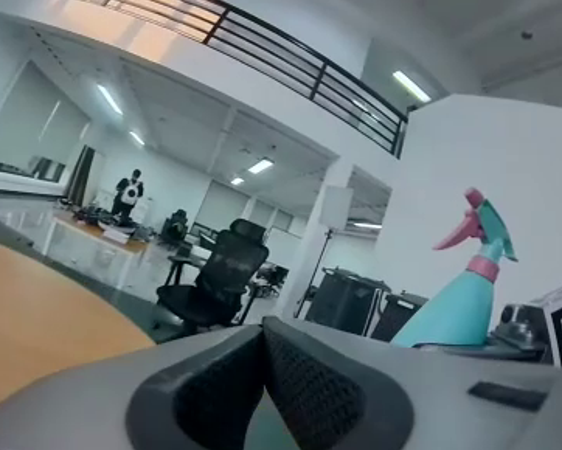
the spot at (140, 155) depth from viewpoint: 19 ft
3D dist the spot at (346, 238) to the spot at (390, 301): 17 ft
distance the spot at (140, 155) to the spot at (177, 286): 19 ft
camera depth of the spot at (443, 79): 11 ft
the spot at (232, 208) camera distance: 23 ft
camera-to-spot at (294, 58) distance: 9 ft
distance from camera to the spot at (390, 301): 5 ft
